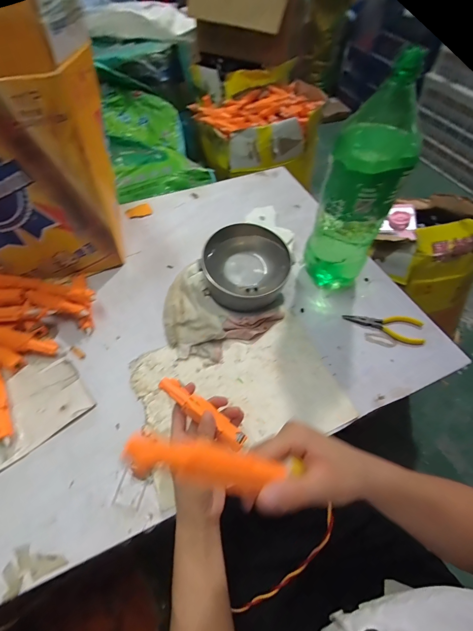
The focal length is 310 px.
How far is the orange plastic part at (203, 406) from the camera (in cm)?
36.3
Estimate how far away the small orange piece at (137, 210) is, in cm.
65.7
